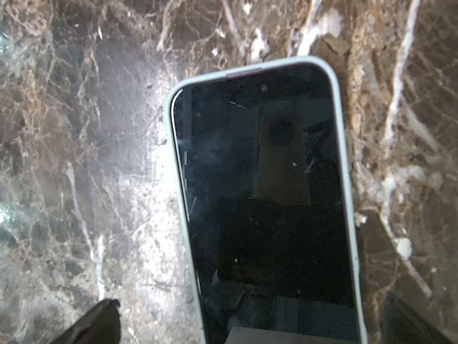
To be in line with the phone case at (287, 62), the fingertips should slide 18 millimeters to the right.
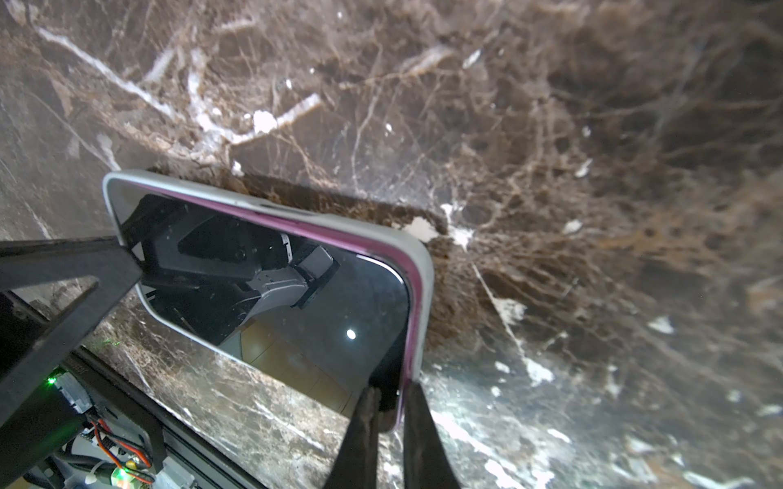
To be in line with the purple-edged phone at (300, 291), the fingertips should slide 32 millimeters to the left.
